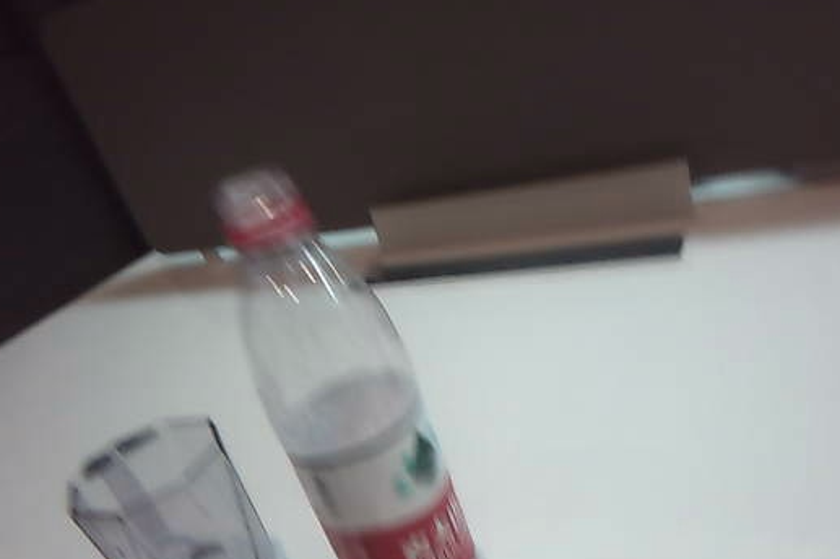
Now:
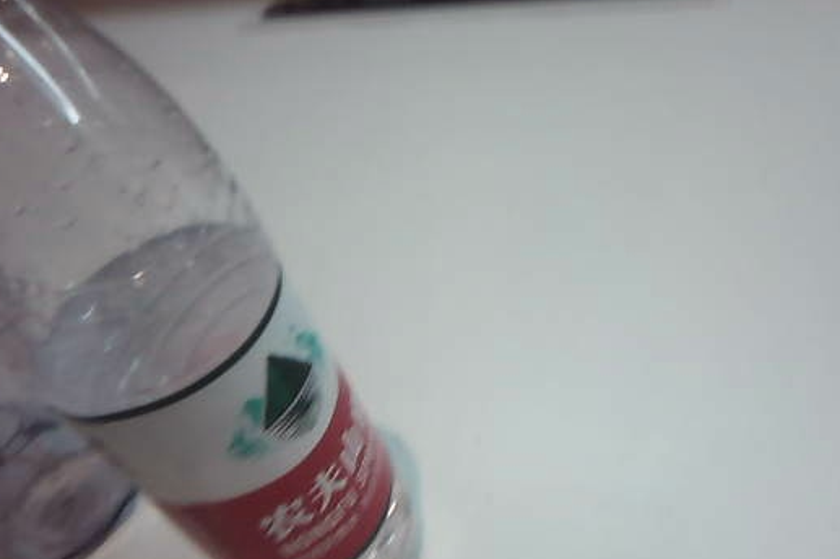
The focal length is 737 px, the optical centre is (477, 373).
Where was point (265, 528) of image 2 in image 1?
[406, 554]
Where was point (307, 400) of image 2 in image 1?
[433, 469]
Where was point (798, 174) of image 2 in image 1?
[752, 368]
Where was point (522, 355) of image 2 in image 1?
[562, 489]
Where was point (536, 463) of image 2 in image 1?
[576, 554]
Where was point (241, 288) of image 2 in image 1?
[408, 391]
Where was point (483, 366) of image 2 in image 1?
[534, 497]
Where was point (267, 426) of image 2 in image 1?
[414, 476]
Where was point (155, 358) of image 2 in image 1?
[364, 424]
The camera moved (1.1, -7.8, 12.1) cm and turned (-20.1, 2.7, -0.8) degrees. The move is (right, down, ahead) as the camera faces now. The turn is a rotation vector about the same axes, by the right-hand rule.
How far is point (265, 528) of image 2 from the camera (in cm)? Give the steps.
Same point in image 1: (406, 554)
Lens distortion: small
Without the rotation = (406, 554) rotated by (20.1, -2.7, 0.8) degrees = (372, 291)
Disparity in y = 291 - 528 = -237 px
Pixels from centre = 291 - 373 = -82 px
Depth = (focal length · move down - pixels from centre · move ahead) / disparity = (737 · (-7.8) - (-82) · 12.1) / (-237) = (-5748.6 - (-992.2)) / (-237) = -4756.4 / (-237) = 20.1 cm
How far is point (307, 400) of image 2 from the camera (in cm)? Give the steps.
Same point in image 1: (433, 469)
Lens distortion: small
Without the rotation = (433, 469) rotated by (20.1, -2.7, 0.8) degrees = (397, 206)
Disparity in y = 206 - 400 = -194 px
Pixels from centre = 206 - 373 = -167 px
Depth = (focal length · move down - pixels from centre · move ahead) / disparity = (737 · (-7.8) - (-167) · 12.1) / (-194) = (-5748.6 - (-2020.7)) / (-194) = -3727.9 / (-194) = 19.2 cm
